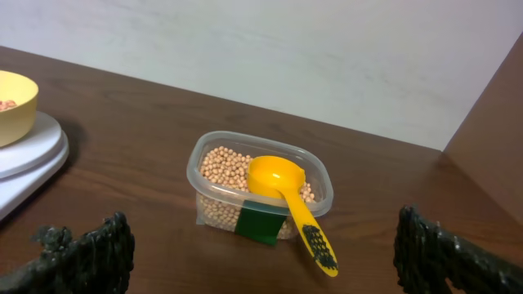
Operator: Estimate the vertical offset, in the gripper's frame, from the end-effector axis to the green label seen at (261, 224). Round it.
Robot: down by 5 inches
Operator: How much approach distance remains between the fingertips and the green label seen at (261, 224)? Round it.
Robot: 6 inches
